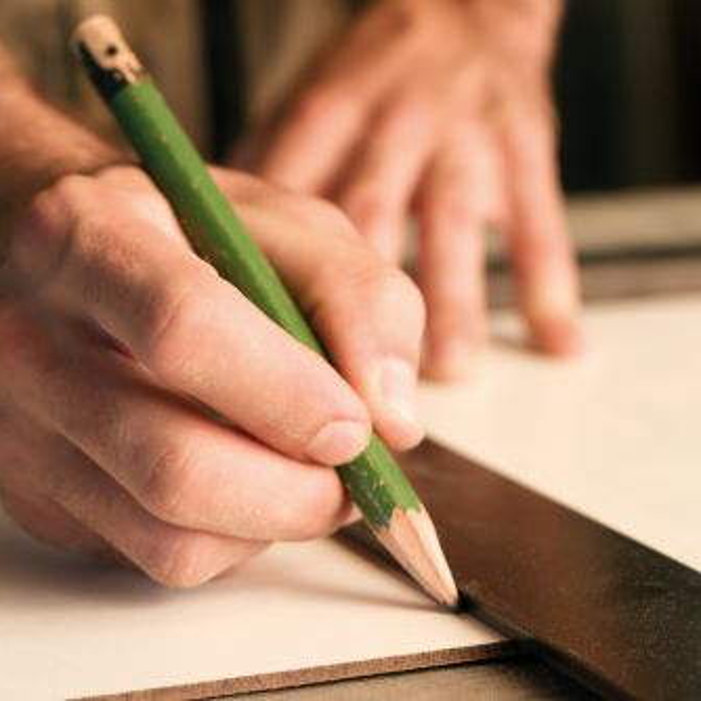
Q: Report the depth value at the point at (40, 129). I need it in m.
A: 0.500
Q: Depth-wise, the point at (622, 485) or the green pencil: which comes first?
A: green pencil
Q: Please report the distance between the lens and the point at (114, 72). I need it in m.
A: 0.449
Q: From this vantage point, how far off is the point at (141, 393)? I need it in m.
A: 0.425
